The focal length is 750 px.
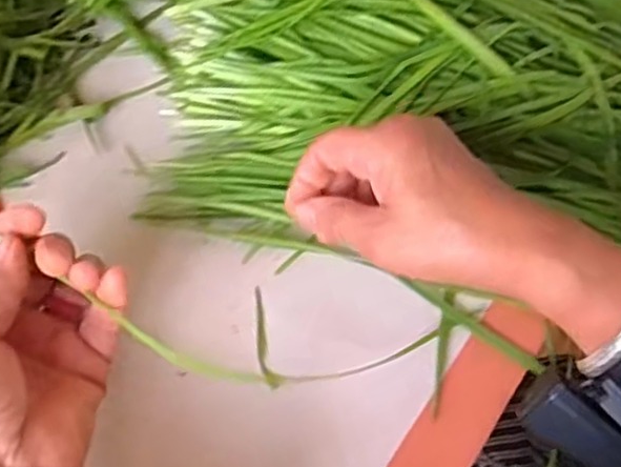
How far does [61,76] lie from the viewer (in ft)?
1.598

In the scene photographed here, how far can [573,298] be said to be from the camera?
303mm

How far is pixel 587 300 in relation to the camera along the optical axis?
0.986 feet

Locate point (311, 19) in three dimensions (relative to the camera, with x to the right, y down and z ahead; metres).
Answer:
(0.001, -0.123, 0.431)

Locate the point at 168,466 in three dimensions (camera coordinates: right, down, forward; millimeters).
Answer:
(-67, 110, 358)

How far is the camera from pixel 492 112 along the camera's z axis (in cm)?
42.6

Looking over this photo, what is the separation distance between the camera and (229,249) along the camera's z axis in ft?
1.382

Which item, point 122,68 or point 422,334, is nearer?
point 422,334

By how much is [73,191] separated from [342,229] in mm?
172

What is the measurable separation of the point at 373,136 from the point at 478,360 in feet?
0.456

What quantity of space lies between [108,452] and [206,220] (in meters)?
0.138

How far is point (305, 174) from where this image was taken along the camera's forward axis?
36.9 cm

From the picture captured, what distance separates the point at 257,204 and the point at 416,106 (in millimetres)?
107

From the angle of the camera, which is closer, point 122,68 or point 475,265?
point 475,265

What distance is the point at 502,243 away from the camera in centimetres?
30.7

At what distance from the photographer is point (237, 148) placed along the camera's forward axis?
448mm

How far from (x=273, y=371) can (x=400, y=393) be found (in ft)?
0.215

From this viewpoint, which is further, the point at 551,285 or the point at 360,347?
the point at 360,347

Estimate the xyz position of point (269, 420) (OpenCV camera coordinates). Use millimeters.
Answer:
(-20, 92, 371)

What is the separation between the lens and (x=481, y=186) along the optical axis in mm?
322

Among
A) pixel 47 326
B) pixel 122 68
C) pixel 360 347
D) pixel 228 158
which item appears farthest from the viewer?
pixel 122 68

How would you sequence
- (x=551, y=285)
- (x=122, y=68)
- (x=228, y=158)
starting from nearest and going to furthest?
(x=551, y=285)
(x=228, y=158)
(x=122, y=68)

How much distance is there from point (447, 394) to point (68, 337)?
18.6 centimetres
